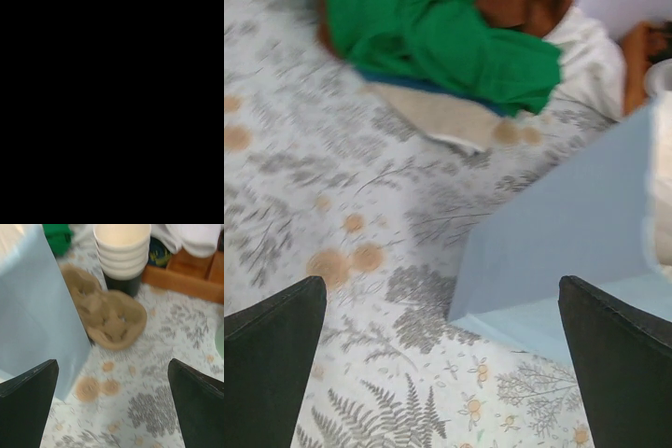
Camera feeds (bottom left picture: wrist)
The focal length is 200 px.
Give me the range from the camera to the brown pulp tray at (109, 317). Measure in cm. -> The brown pulp tray at (109, 317) sits about 39.8 cm away.
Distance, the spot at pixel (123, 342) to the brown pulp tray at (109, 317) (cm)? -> It's about 8.5 cm.
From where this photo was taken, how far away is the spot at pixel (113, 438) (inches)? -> Close to 12.6 in.
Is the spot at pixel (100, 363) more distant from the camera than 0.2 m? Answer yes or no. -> Yes.
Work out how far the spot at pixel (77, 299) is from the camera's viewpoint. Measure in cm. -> 41.6 cm or so.
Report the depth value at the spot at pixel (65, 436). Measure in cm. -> Maybe 32.5 cm.
